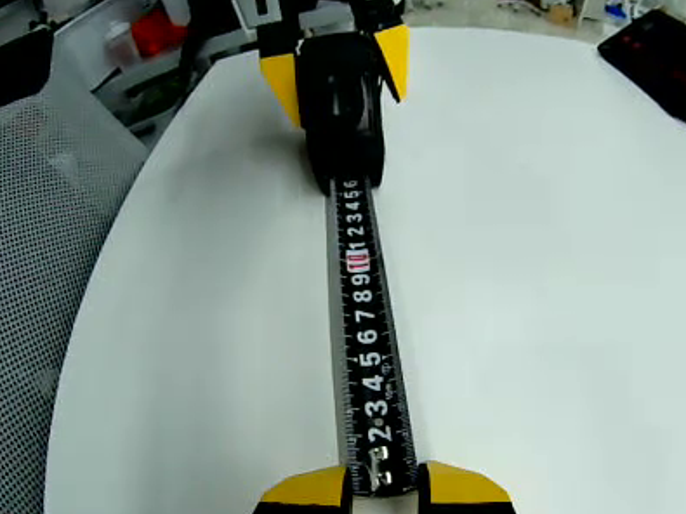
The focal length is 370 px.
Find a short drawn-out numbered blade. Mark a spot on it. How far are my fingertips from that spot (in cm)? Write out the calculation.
Where the fingertips would meet: pixel (396, 452), depth ≈ 12.5 cm
Short drawn-out numbered blade: pixel (379, 454), depth ≈ 11.7 cm
Forward = object depth - fingertip depth = 11.7 - 12.5 = -0.8 cm
Right of the fingertips ≈ -0.6 cm
Down from the fingertips ≈ -0.4 cm
Distance = sqrt(forward^2 + right^2 + down^2) = sqrt((-0.8)^2 + (-0.6)^2 + (-0.4)^2) = 1.1 cm
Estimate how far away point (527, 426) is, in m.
0.133
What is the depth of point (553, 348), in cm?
15.2
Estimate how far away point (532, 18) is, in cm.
279.2
